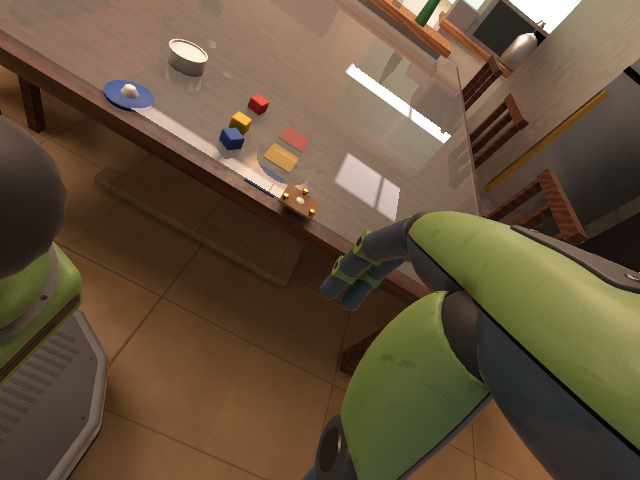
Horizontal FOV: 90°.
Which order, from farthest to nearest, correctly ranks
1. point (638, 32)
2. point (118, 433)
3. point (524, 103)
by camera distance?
1. point (524, 103)
2. point (638, 32)
3. point (118, 433)

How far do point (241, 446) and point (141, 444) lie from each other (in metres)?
0.330

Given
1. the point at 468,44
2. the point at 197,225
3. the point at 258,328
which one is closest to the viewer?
the point at 258,328

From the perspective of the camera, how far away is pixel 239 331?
4.572 feet

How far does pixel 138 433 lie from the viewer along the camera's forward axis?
104.3 cm

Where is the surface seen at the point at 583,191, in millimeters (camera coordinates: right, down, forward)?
(1772, -326, 2151)

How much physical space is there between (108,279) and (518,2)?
216.03 inches

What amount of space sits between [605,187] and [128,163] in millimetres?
2854

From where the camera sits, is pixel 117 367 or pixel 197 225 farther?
pixel 197 225

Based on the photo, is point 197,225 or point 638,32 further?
point 638,32

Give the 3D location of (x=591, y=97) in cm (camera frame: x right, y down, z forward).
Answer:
(152.7, -80.1, 179.9)

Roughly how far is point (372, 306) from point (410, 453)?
181.9 cm

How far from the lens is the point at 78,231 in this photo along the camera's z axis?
1.311 metres

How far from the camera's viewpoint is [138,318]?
1.234 metres

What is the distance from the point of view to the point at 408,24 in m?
2.652

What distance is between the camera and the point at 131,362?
1.144 m

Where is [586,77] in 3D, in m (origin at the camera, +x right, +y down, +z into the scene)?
(1.609, -0.981, 1.931)

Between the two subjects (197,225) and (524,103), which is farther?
(524,103)

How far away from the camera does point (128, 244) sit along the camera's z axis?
137.9 cm

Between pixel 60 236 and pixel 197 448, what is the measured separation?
3.166 ft

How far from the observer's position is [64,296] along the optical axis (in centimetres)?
36.2

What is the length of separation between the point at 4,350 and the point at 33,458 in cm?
67.0

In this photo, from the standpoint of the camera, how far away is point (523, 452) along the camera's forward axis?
5.787 feet
